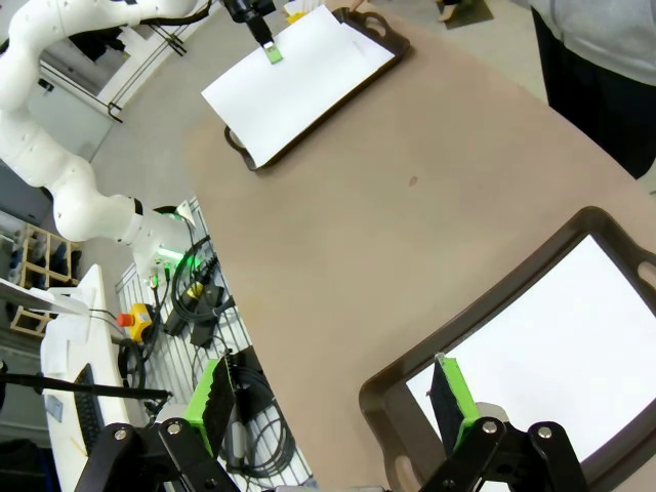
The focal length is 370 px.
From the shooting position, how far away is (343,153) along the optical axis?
614 millimetres

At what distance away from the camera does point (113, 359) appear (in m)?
0.913

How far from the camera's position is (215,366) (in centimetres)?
12.5

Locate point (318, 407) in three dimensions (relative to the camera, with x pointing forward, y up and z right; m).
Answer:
(0.492, -0.214, -0.017)

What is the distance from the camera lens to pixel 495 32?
155.7 centimetres

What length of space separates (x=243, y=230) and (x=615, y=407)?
2.123ft

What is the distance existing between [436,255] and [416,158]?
0.160 m

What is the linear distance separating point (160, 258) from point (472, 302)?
0.771 meters

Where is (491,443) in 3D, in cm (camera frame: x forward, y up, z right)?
(8.2, -4.9, 4.2)

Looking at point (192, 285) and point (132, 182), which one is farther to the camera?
point (132, 182)

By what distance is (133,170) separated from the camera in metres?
2.804

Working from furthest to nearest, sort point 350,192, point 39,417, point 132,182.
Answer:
point 132,182, point 39,417, point 350,192

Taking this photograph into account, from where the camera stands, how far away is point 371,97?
624 mm

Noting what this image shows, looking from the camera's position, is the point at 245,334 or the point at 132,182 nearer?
the point at 245,334

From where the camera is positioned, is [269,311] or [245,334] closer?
[269,311]

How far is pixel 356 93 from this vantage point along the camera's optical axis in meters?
0.638

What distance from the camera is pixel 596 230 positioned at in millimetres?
368

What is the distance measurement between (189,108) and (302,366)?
8.981ft

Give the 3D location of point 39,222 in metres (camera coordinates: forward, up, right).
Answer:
(2.930, 0.335, -2.963)

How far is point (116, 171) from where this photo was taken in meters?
3.020

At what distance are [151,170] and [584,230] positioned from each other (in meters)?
2.891

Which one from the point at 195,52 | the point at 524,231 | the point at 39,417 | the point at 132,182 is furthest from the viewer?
the point at 195,52

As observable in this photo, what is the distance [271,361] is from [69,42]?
414.1 cm
